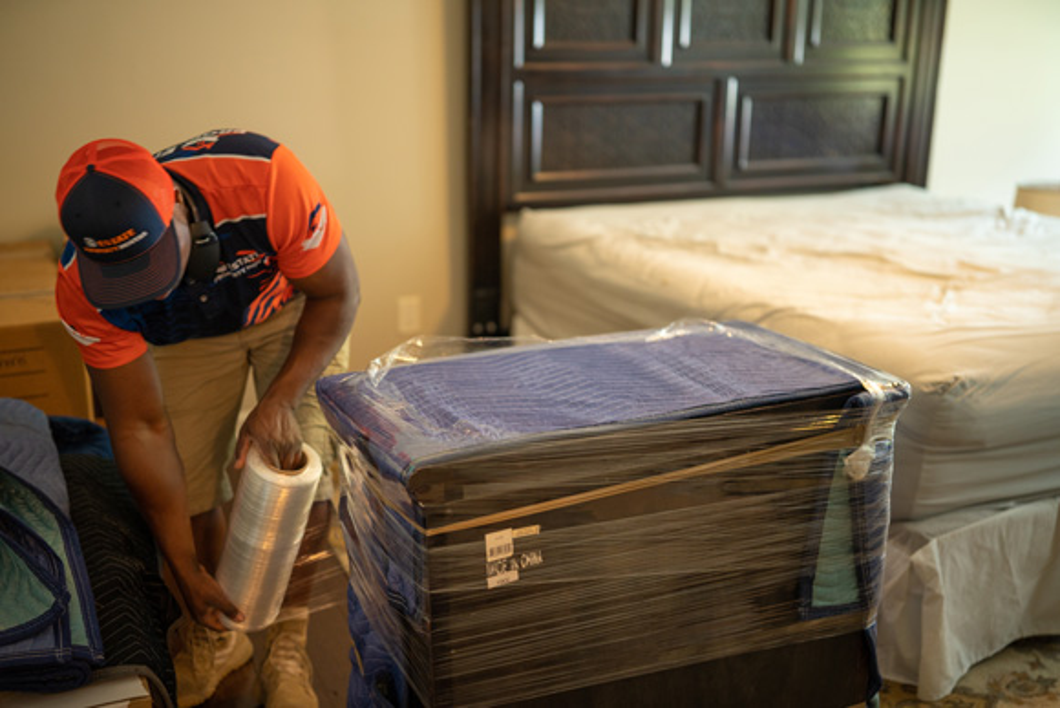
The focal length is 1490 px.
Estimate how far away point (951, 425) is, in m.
3.266
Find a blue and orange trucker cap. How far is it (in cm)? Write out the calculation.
Pixel: (119, 222)
Edge pixels: (101, 139), (137, 302)
Apparent size = √((137 - 101)² + (302 - 139)²) = 167 px
Physical size ≈ 31.1 cm
Distance from the camera = focal length × physical size / apparent size = 1490 × 31.1 / 167 = 277.5 cm
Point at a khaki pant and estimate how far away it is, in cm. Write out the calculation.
Pixel: (222, 399)
Edge pixels: (189, 511), (300, 297)
Apparent size = √((300 - 189)² + (511 - 297)²) = 241 px
Physical size ≈ 56.3 cm
Distance from the camera = focal length × physical size / apparent size = 1490 × 56.3 / 241 = 348.1 cm
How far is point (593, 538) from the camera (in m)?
2.353
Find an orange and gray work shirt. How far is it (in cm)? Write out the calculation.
Pixel: (249, 244)
Edge pixels: (84, 361), (307, 174)
Apparent size = √((307 - 84)² + (361 - 174)²) = 291 px
Physical size ≈ 61.4 cm
Distance from the camera = focal length × physical size / apparent size = 1490 × 61.4 / 291 = 314.4 cm
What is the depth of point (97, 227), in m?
2.715
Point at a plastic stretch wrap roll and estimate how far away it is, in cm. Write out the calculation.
Pixel: (265, 536)
Edge pixels: (242, 630), (304, 445)
Apparent size = √((304 - 242)² + (630 - 445)²) = 195 px
Physical size ≈ 36.9 cm
Distance from the camera = focal length × physical size / apparent size = 1490 × 36.9 / 195 = 282.0 cm
